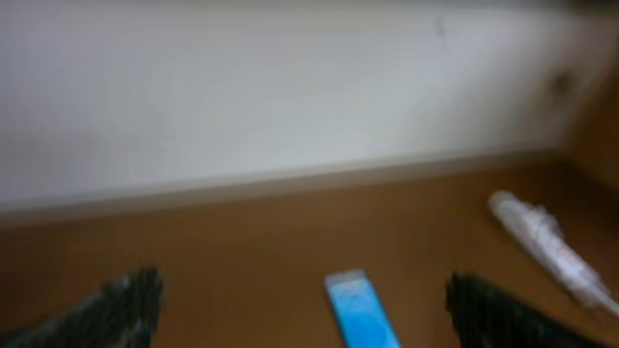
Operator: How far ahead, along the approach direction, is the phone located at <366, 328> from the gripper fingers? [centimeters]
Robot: 25.5
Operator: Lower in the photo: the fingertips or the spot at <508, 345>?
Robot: the spot at <508, 345>
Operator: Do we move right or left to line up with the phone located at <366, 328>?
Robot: right
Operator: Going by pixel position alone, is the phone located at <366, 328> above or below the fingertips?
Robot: below
